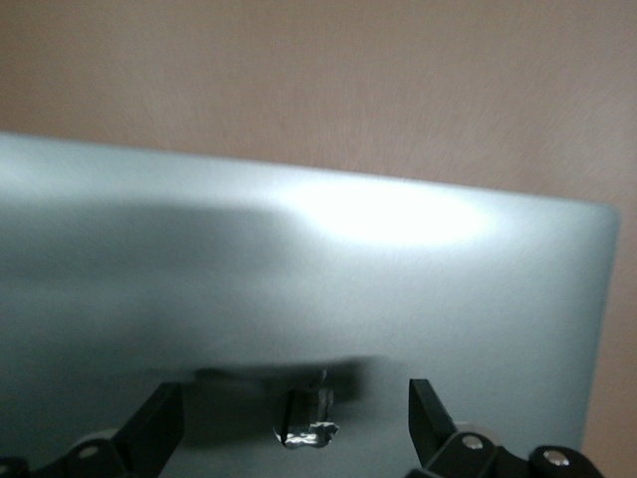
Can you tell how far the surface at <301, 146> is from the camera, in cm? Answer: 16.8
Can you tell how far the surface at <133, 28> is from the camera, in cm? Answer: 15.1
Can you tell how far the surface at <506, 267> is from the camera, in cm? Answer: 18.7
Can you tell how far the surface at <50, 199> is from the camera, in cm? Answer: 14.8
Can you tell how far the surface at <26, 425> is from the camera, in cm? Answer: 15.5
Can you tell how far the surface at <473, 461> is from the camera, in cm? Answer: 9.6
